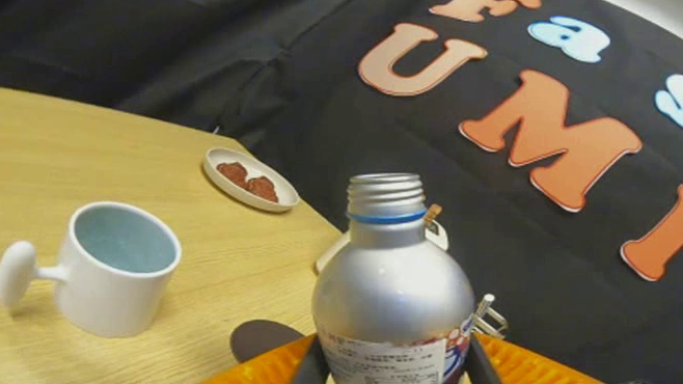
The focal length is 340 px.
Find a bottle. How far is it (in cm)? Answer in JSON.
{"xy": [393, 298], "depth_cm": 10.7}
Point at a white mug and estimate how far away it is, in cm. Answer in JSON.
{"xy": [103, 293], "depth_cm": 13.8}
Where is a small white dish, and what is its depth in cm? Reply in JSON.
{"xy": [218, 156], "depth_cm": 51.5}
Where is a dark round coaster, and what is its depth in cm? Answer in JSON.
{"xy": [260, 334], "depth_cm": 28.9}
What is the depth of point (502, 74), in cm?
58.2
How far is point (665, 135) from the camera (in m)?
0.469
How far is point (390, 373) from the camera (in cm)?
11.1
